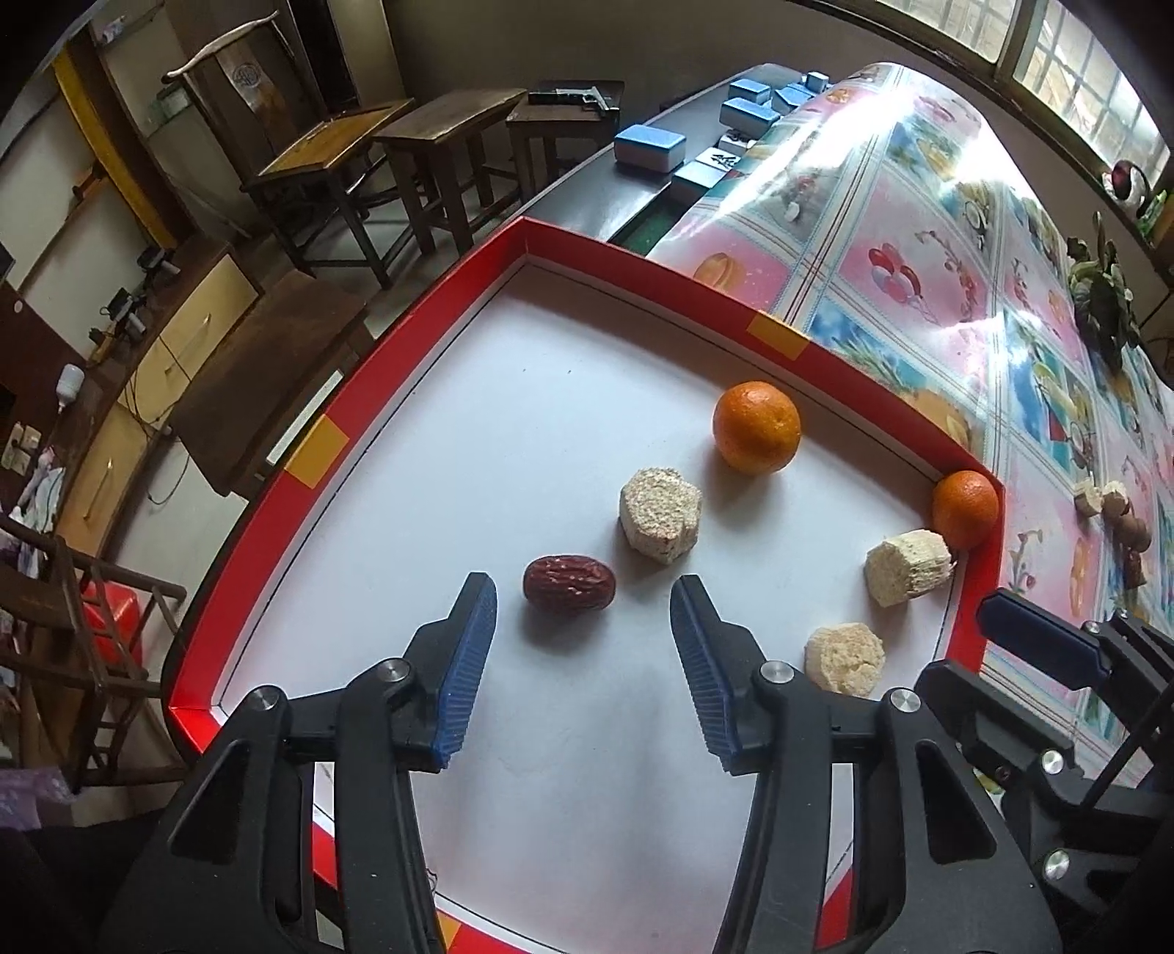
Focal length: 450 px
After the wrist spins the camera 360 degrees about its viewing axis, where does the beige chunk at [902, 568] appear, right or left? Format: JSON
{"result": "right"}
To grab the dark red date at [560, 584] from the side while staying clear of the beige chunk at [902, 568], approach from its left or right side, camera's view? Format: JSON
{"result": "left"}
